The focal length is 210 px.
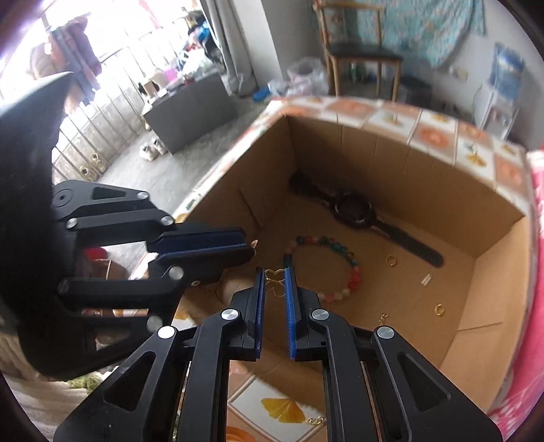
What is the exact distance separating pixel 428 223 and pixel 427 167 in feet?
0.253

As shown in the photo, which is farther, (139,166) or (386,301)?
(139,166)

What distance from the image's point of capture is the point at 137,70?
1310 mm

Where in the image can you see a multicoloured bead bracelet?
(326,265)

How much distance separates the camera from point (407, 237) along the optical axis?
214mm

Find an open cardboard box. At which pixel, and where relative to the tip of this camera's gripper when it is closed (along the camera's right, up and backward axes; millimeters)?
(374,163), offset (103, 103, -76)

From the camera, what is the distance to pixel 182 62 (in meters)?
0.989

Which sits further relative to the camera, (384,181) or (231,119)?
(231,119)

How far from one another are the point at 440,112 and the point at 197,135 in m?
1.687

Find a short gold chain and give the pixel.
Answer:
(316, 421)

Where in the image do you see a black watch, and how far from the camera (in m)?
(353, 207), 0.238 m

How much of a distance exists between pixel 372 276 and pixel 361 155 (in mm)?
132

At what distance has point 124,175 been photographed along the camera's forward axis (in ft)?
4.455

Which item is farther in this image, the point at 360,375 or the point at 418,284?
the point at 418,284

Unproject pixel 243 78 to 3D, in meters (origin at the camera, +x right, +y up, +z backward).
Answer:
(-0.264, 1.111, -1.298)

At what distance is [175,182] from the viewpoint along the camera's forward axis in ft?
3.583

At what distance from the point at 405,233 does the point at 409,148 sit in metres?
0.103

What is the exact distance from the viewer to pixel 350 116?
1.162 ft

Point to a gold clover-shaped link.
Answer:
(273, 276)

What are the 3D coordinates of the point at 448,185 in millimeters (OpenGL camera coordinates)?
(173, 40, -158)

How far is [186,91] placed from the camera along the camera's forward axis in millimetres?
957

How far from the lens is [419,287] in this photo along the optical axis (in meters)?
0.185
